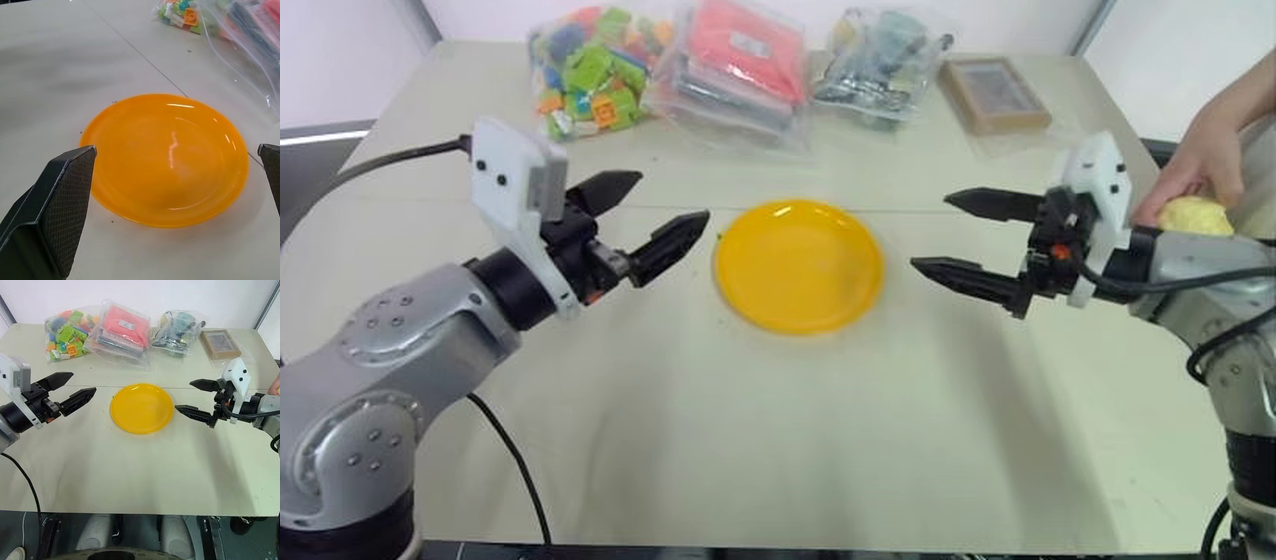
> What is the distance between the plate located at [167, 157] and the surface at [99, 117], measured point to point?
around 10.8 cm
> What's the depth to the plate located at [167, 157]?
around 29.2 cm
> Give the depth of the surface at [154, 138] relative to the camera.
around 31.3 cm
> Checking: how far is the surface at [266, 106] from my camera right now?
around 36.8 cm
